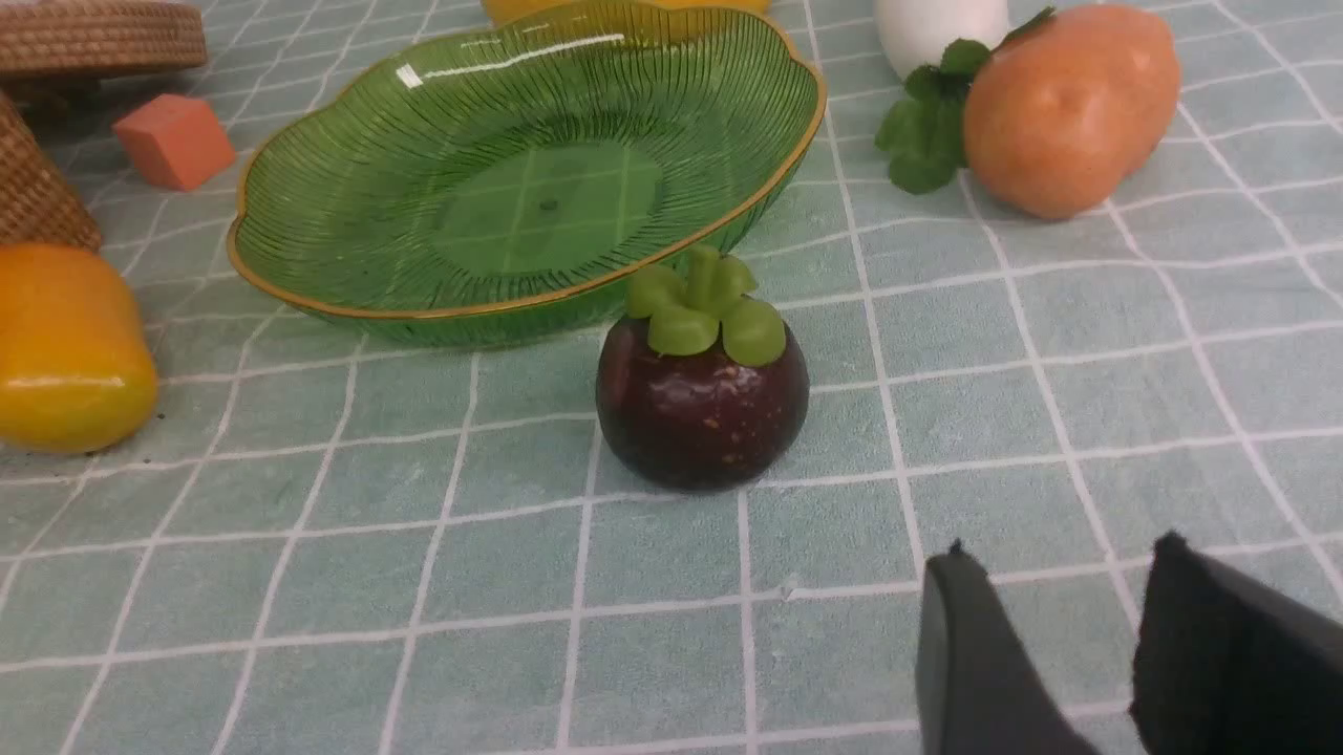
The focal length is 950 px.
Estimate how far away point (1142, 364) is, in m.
0.293
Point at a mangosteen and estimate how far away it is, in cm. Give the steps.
Location: (701, 368)
Edge pixels: (646, 266), (742, 482)
Apparent size = sqrt((742 - 646)^2 + (482 - 266)^2) = 236 px
Actual size ≈ 6.7 cm
Distance from the camera = focal length * actual size / apparent size = 950 * 6.7 / 236 = 27.0 cm
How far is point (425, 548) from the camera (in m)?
0.292
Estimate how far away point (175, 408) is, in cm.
36.4
